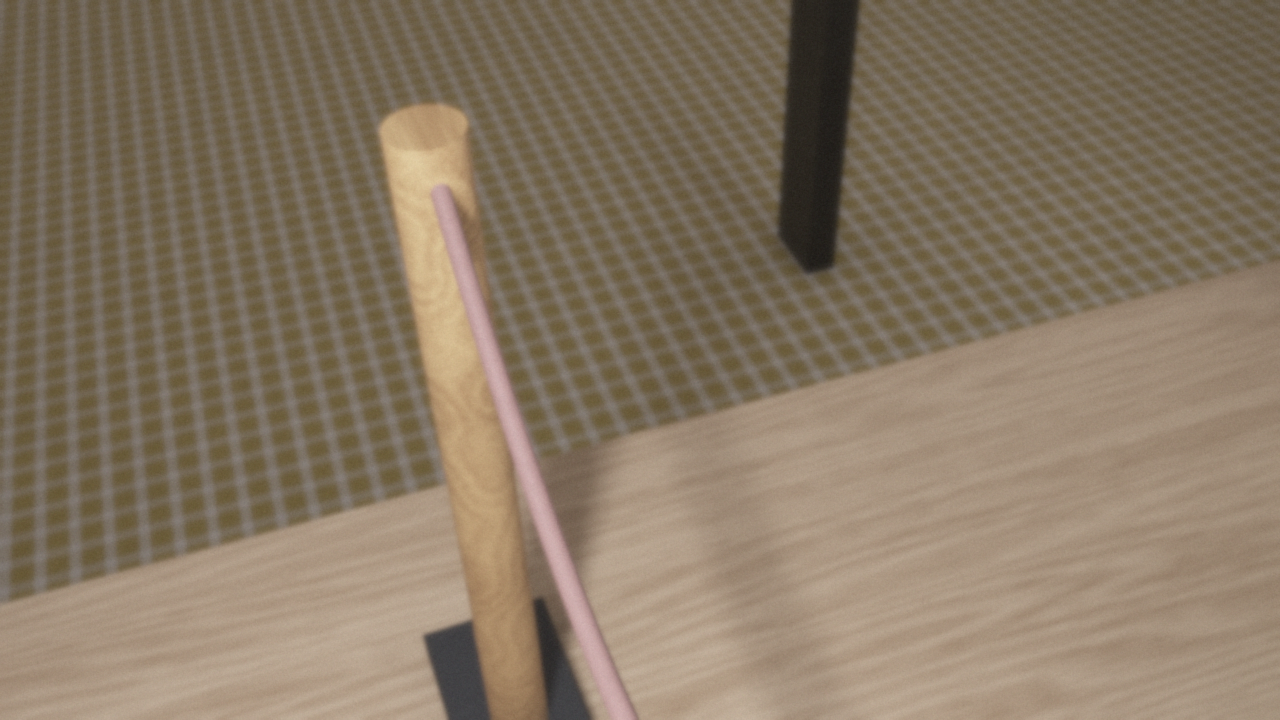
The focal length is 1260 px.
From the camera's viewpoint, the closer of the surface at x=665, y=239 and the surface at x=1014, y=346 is the surface at x=1014, y=346.
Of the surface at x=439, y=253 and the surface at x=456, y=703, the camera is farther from the surface at x=456, y=703.
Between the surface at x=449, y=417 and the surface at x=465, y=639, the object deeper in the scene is the surface at x=465, y=639.
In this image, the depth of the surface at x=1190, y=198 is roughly 202cm.
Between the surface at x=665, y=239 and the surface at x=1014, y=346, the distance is 132cm.
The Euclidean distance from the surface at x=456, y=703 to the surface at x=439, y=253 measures 24cm.
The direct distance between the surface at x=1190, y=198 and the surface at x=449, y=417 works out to 191cm.
